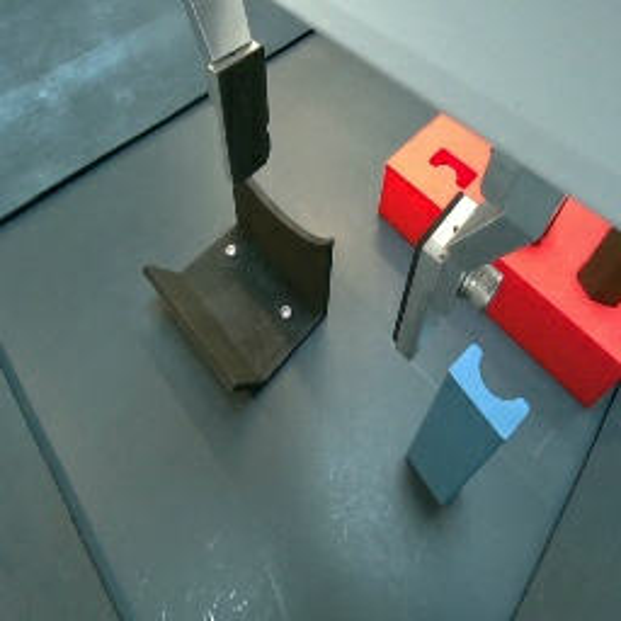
Question: From where this photo was taken, how far away is the fixture at column 246, row 294?
Answer: 345 millimetres.

Question: Estimate the distance from the camera to point column 268, row 391.
Answer: 311 millimetres.

Question: Estimate the distance that separates the fixture at column 246, row 294 and point column 37, row 236.
Answer: 226 millimetres.

Question: Point column 81, row 323 to point column 163, row 49, how far?
Answer: 279 millimetres.

Question: Checking: how far is point column 260, row 289 from my camera right now?
Answer: 347 millimetres.

Question: Which is closer to where the photo was taken from, point column 81, row 323 or point column 163, row 49?
Answer: Point column 81, row 323.

Question: Give me the depth of point column 37, row 236.
Answer: 381 millimetres.

Question: Which one's nearer, point column 597, row 580 or point column 530, row 372?
Answer: Point column 597, row 580.

